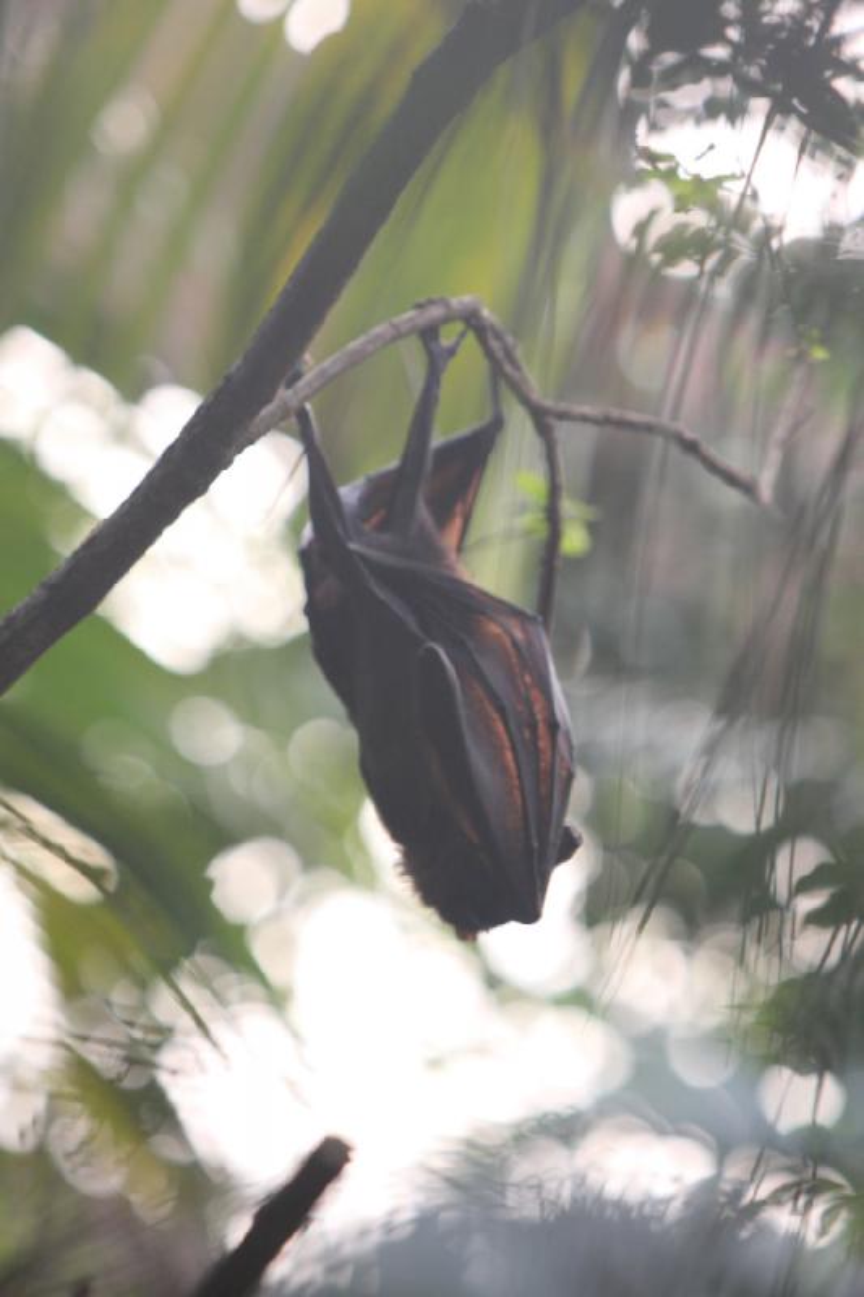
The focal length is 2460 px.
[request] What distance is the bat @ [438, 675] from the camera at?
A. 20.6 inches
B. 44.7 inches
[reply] B.
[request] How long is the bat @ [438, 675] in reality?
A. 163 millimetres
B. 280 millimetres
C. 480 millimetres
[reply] B.
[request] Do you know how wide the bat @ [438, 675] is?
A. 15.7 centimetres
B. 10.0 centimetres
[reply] B.
